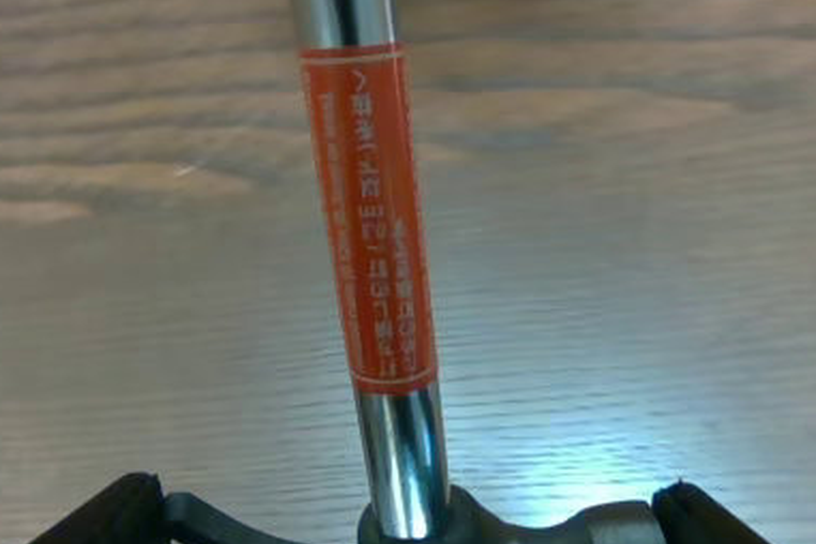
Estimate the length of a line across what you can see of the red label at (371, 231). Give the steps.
Real size ≈ 3.7 cm
Opposite edges: (349, 47), (391, 389)
Size in the image = √((391 − 349)² + (389 − 47)²) = 345 px
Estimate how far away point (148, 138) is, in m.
0.24
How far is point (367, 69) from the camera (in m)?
0.07
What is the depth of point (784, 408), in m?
0.23
